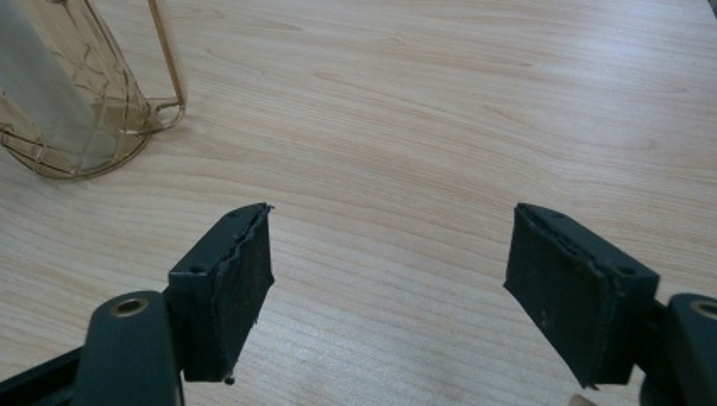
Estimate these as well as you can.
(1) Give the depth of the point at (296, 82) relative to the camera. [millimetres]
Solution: About 251 millimetres
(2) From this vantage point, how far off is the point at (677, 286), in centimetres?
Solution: About 15.8 centimetres
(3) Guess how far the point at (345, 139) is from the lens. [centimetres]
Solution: About 21.6 centimetres
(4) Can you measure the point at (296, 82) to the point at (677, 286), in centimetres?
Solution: About 23.5 centimetres
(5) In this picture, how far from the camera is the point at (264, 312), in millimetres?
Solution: About 154 millimetres
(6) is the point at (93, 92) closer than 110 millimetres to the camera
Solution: No
